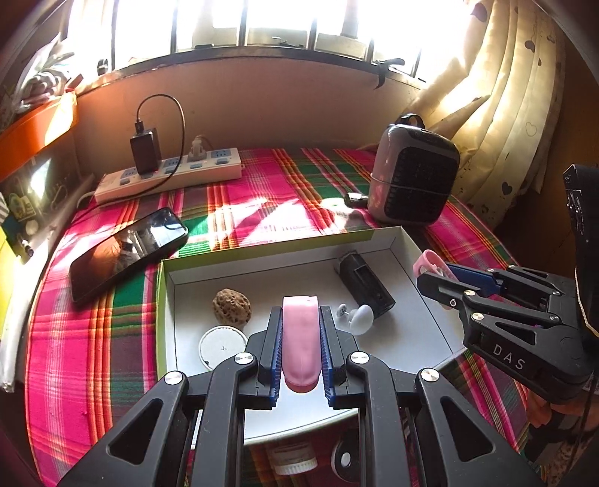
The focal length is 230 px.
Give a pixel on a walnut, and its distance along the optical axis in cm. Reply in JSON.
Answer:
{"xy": [231, 304], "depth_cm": 15.8}

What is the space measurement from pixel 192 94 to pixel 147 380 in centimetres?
46.5

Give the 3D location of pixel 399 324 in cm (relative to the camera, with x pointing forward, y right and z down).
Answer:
(19.1, 9.2, 6.4)

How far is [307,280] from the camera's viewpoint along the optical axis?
0.703 feet

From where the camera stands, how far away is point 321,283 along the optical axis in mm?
214

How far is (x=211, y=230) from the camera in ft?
0.811

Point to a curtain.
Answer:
[502, 112]

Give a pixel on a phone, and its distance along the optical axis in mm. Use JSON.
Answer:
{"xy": [127, 251], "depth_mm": 201}

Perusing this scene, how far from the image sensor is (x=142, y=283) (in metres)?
0.189

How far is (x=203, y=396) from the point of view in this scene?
0.061 metres

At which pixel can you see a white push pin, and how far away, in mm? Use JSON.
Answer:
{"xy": [358, 317], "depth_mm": 168}

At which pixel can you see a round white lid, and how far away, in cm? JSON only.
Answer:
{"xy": [221, 347], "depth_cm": 13.2}

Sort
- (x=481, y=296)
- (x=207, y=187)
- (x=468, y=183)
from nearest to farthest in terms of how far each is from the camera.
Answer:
(x=481, y=296), (x=207, y=187), (x=468, y=183)

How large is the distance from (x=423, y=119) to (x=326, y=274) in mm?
469

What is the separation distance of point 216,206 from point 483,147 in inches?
29.48

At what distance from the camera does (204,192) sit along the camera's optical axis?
30.0 centimetres

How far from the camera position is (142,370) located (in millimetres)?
135

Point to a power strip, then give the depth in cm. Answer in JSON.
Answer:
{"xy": [203, 174], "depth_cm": 30.8}

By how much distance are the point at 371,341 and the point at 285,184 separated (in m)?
0.251

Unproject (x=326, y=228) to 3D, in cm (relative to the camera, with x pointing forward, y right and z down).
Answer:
(27.4, 3.3, -3.2)

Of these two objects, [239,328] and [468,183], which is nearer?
[239,328]

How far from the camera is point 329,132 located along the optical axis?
1.531ft

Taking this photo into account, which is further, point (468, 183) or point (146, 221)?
point (468, 183)
